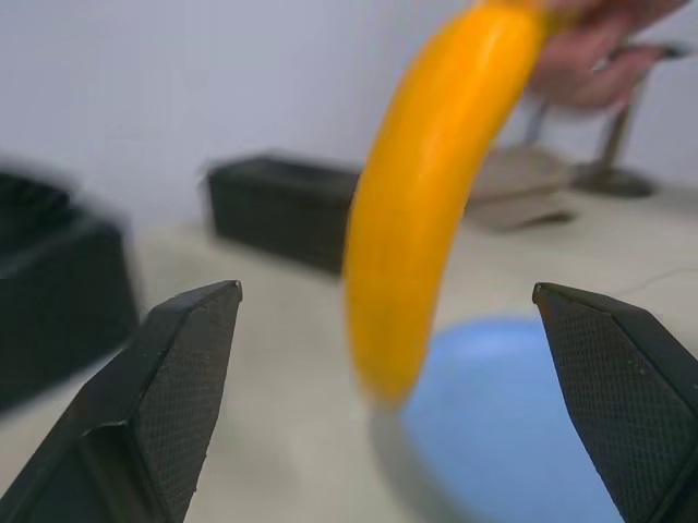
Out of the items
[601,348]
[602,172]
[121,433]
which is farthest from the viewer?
[602,172]

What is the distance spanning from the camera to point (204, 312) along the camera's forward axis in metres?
0.080

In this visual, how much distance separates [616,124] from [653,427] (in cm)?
80.3

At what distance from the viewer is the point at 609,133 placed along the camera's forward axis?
2.383 feet

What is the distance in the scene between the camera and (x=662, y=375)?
6.3cm

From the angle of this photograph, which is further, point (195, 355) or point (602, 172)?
point (602, 172)

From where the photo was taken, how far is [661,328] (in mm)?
72

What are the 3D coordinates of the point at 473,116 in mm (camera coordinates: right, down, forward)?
(33, -38, 113)

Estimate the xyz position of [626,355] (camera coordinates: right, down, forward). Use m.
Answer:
(0.045, 0.015, 0.069)

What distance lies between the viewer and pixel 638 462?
65 mm

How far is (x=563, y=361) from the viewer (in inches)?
3.49

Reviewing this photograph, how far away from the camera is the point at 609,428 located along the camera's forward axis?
0.072 meters

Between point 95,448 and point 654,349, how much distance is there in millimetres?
82

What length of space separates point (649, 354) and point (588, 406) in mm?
18

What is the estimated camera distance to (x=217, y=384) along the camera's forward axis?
0.085 metres

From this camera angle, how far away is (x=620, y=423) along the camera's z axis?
0.230 feet

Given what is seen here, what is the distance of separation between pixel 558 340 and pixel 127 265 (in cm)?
34.2

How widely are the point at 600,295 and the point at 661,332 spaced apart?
0.016 metres

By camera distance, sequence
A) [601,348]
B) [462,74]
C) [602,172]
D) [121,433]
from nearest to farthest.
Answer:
[121,433], [601,348], [462,74], [602,172]

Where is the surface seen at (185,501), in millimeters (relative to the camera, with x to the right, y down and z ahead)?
(-26, 38, 69)

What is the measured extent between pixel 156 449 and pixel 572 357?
7.6 centimetres
